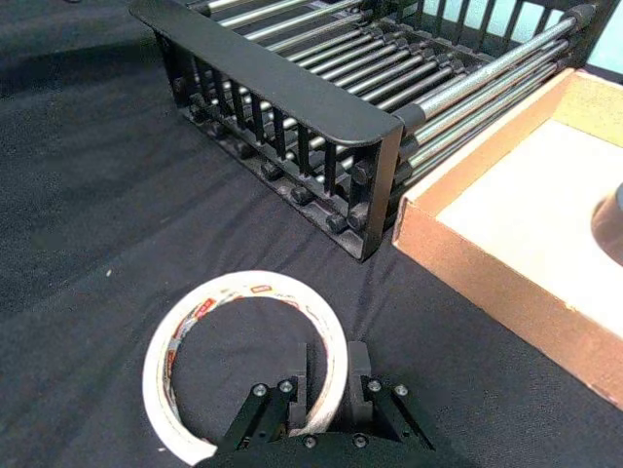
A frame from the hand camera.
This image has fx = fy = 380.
**Question:** The spot at pixel (270, 264) is how far from the spot at pixel (16, 52)?
A) 51in
B) 16in
C) 29in
**Answer:** B

**Question:** Estimate the camera's range to the spot at pixel (465, 319).
A) 8in
B) 17in
C) 35in
D) 76in
**Answer:** A

**Question:** Is the spot at pixel (16, 52) farther from the camera than the spot at pixel (270, 264)?
A) Yes
B) No
**Answer:** A

**Question:** The spot at pixel (564, 365) is how far from the camera?
A) 3in
B) 7in
C) 4in
D) 12in
**Answer:** B

**Question:** Estimate the distance from the camera to the spot at pixel (384, 136).
A) 6in
B) 1in
C) 3in
**Answer:** A

**Question:** Are the camera and the spot at pixel (497, 226) less than 6.2in apart?
A) No
B) Yes
**Answer:** A

**Question:** From the camera, how far is the spot at pixel (373, 398)?
A) 6in
B) 11in
**Answer:** A

